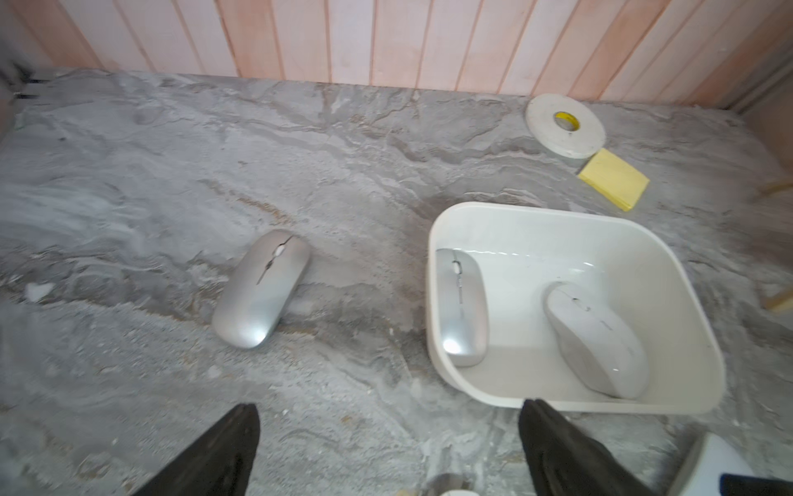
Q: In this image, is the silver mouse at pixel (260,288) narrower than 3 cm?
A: No
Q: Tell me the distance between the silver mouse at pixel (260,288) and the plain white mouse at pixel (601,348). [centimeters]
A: Around 31.1 cm, point to point.
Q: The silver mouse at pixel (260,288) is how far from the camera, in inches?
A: 9.7 in, roughly.
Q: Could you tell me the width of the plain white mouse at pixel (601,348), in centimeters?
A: 6.5 cm
